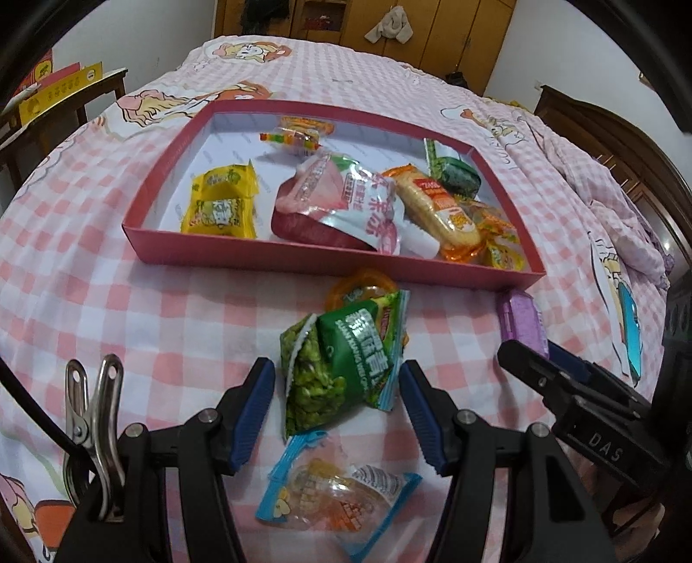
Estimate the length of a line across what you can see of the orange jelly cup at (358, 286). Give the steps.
True size ≈ 3.2 cm
Opposite edges: (328, 295), (389, 277)
Size in pixels = √((389 - 328)² + (295 - 277)²) = 64 px
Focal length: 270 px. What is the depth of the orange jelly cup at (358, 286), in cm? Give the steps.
Distance = focal length · true size / size in pixels = 270 · 3.2 / 64 = 13.5 cm
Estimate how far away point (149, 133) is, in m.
0.195
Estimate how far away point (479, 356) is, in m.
0.142
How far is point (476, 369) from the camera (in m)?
0.137
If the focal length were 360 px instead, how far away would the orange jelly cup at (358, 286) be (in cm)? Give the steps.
Distance = focal length · true size / size in pixels = 360 · 3.2 / 64 = 18.0 cm
